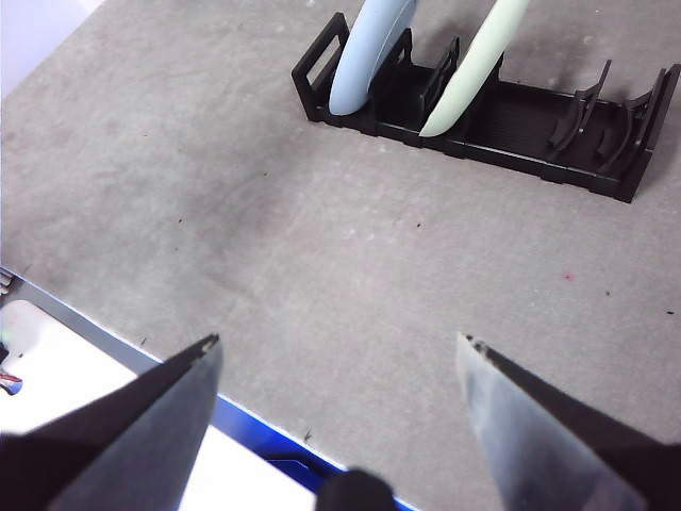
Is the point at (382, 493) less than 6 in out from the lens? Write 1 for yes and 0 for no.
1

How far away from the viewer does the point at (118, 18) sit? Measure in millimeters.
About 864 mm.

